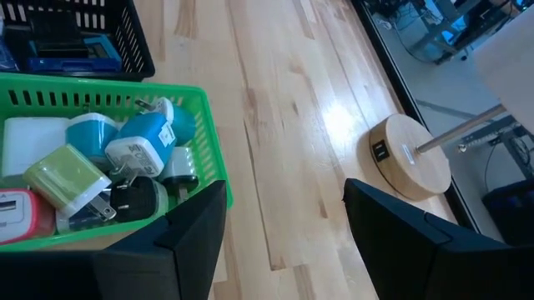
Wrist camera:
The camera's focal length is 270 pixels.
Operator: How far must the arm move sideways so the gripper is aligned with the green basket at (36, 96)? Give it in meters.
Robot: Left: 0.170 m
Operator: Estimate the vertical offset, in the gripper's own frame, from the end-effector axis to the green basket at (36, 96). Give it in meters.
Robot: Up: 0.024 m
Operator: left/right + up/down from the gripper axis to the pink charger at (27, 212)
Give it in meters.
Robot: Left: 0.140 m, down: 0.028 m
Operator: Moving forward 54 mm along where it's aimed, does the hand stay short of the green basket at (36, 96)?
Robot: Yes
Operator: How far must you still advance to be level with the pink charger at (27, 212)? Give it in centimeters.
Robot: 2.8 cm
